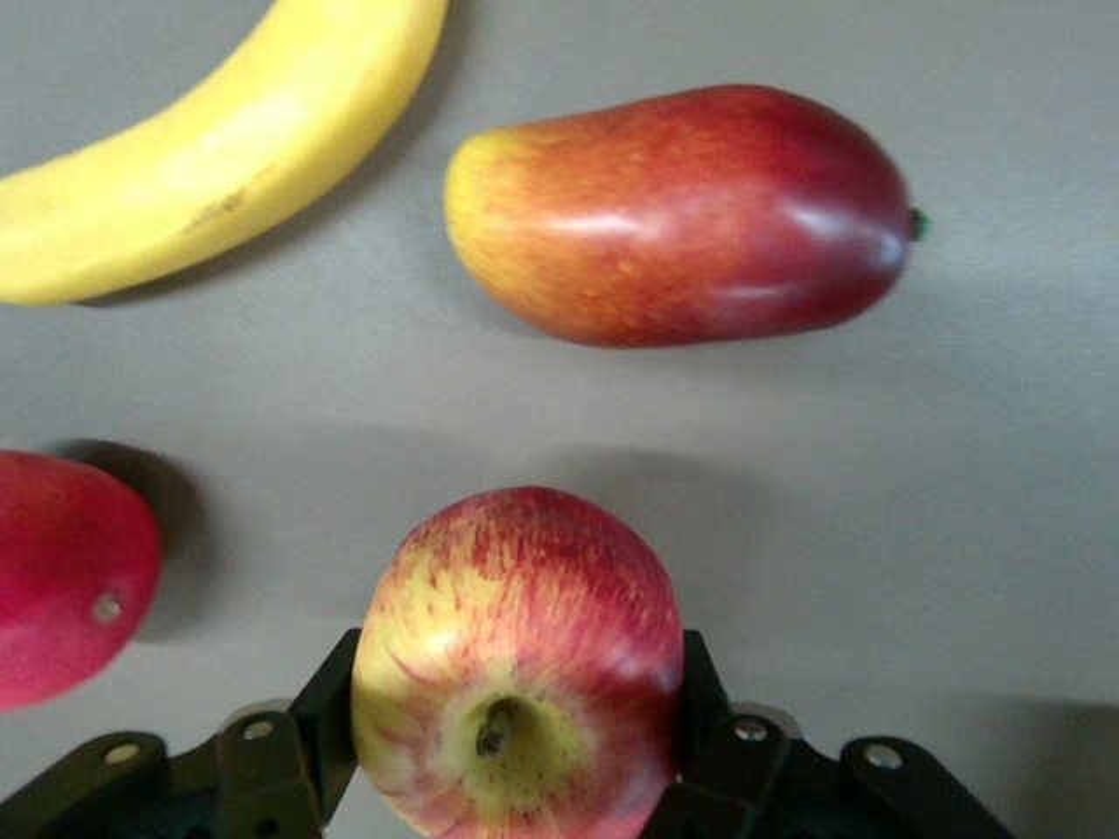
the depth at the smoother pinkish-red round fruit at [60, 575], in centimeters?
Approximately 18.7 centimeters
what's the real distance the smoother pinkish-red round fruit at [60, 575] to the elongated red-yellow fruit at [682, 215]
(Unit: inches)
Approximately 7.6 inches
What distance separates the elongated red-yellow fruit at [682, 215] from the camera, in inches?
Approximately 6.1 inches
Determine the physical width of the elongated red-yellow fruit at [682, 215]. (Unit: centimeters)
Approximately 6.0 centimeters
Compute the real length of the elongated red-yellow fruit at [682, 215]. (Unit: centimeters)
Approximately 11.5 centimeters
